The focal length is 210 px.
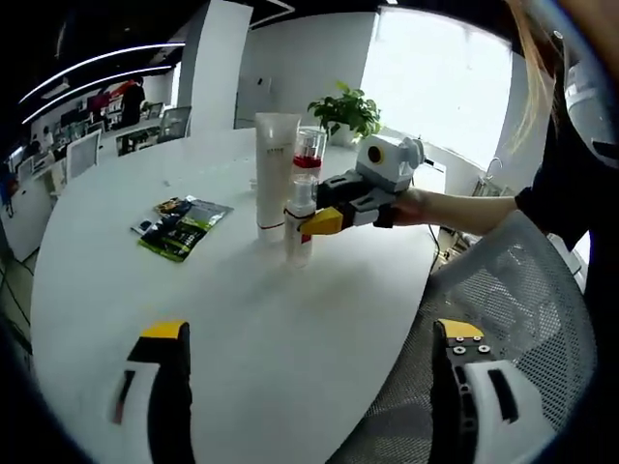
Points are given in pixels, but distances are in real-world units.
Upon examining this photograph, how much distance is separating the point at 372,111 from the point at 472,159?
169.1 centimetres

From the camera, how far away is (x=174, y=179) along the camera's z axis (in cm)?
44.0

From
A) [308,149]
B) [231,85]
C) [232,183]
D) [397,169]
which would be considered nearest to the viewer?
[397,169]

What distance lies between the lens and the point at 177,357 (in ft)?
0.20

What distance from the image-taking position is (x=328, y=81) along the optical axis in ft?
7.26

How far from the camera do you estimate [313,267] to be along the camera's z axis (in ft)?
0.93

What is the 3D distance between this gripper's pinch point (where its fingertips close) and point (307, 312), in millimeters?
107

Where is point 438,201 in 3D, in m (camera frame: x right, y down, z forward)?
(0.205, -0.050, 0.287)

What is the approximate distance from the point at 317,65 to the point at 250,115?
149.3 cm

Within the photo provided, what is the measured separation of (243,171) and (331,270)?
39.5 centimetres

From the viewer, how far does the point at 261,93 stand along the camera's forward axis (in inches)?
107.99

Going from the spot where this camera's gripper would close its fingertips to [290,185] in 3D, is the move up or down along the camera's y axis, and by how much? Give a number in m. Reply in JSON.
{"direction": "up", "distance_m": 0.103}

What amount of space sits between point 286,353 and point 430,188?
811 millimetres

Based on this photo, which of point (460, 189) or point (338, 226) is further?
point (460, 189)

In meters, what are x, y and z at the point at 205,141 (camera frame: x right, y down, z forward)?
(-0.495, -0.416, 0.778)

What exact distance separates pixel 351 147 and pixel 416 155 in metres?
0.88

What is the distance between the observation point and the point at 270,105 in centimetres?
284.1

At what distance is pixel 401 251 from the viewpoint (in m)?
0.35

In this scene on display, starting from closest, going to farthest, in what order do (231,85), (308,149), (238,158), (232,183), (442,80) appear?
(308,149), (232,183), (238,158), (442,80), (231,85)

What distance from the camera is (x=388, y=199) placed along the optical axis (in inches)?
9.98

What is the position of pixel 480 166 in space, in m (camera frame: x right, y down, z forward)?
(1.862, -0.731, 1.624)

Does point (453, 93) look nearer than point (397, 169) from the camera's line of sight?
No

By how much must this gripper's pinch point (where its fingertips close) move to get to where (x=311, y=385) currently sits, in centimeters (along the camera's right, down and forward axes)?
(0.1, 9.5, 3.0)

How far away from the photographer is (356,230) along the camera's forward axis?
1.234 ft

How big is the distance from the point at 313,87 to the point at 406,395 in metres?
3.12

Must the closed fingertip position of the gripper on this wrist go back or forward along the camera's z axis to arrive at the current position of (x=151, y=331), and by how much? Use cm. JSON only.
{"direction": "back", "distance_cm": 5.2}
